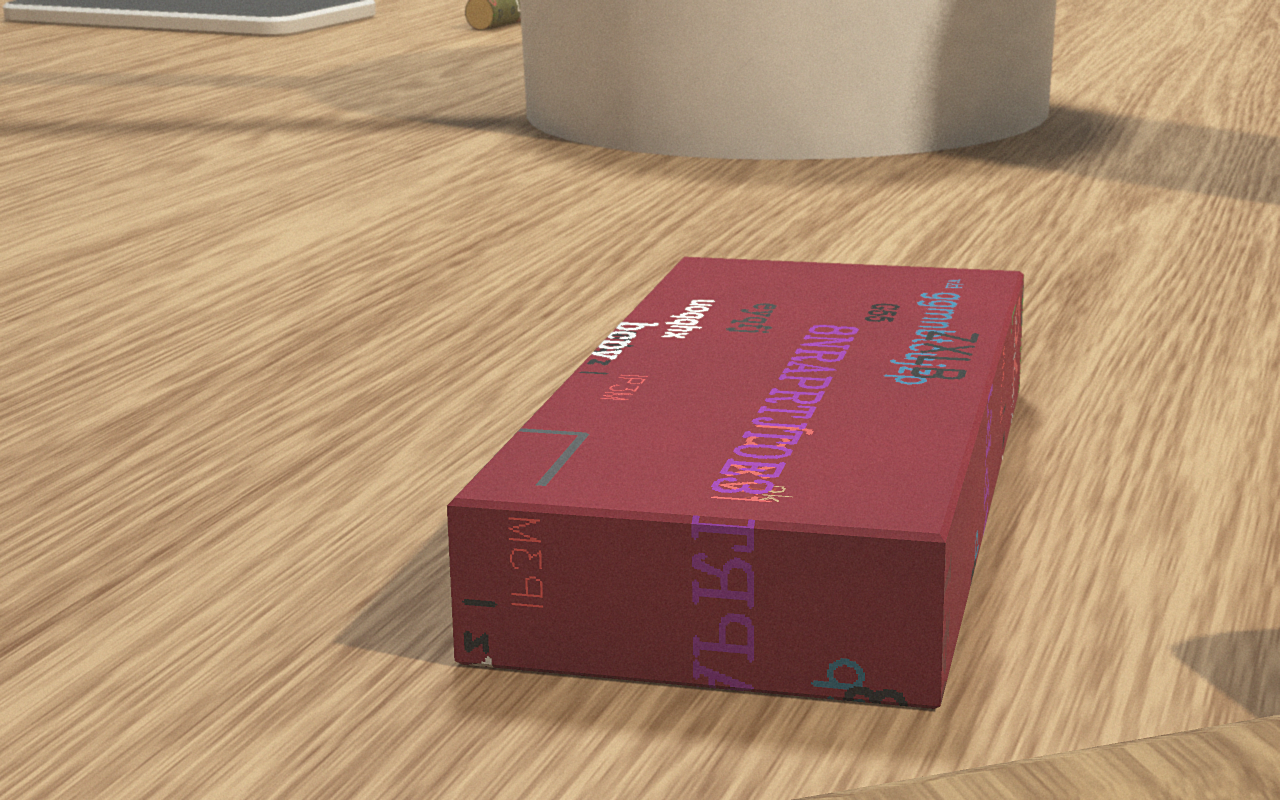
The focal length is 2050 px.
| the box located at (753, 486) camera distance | 258mm |
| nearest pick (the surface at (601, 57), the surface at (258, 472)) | the surface at (258, 472) |
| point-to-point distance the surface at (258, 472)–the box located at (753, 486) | 108mm |
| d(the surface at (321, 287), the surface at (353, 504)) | 137mm |
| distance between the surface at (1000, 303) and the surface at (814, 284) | 33mm |
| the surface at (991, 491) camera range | 312mm |
